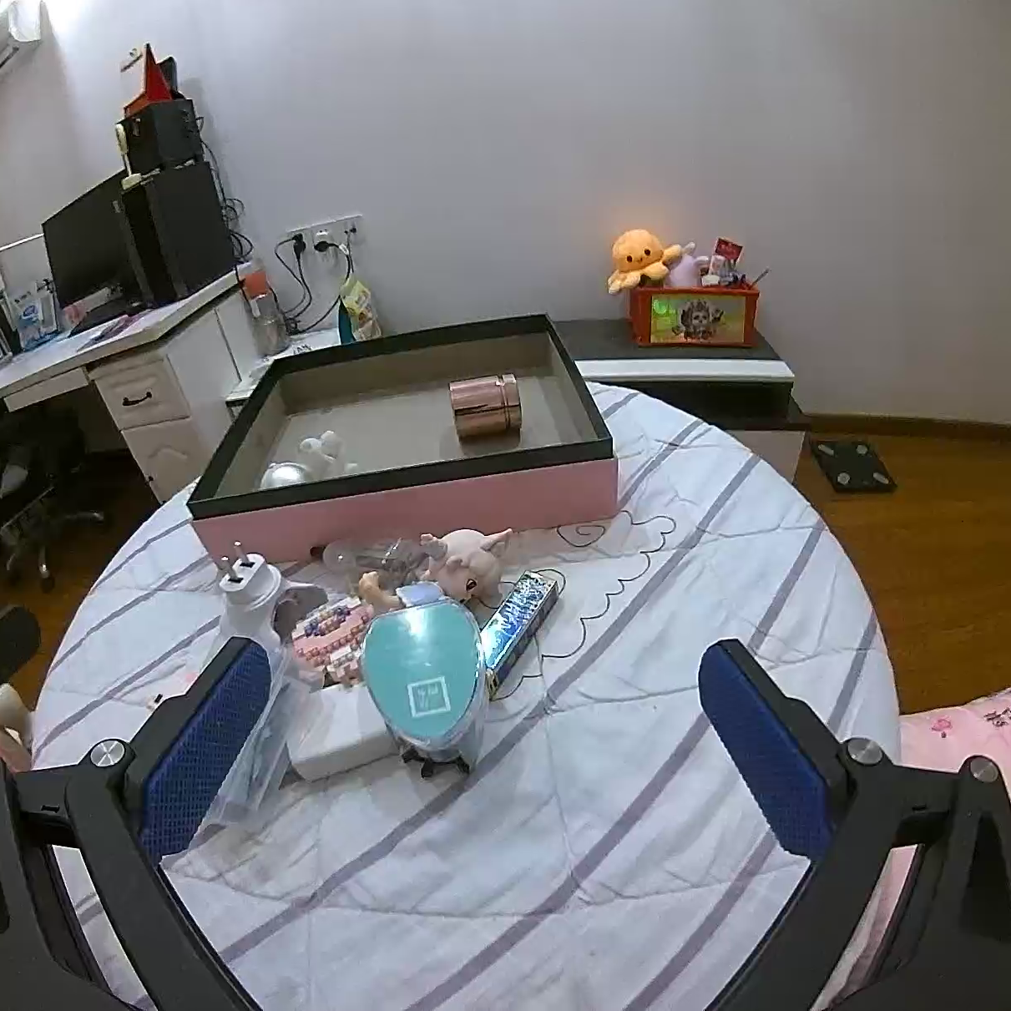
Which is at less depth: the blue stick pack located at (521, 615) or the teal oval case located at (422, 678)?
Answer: teal oval case
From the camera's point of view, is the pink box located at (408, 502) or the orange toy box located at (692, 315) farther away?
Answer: orange toy box
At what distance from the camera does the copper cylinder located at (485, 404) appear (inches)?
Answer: 14.9
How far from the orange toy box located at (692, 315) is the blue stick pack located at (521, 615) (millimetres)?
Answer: 1136
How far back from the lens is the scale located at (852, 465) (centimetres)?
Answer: 131.7
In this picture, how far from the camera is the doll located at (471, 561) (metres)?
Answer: 0.265
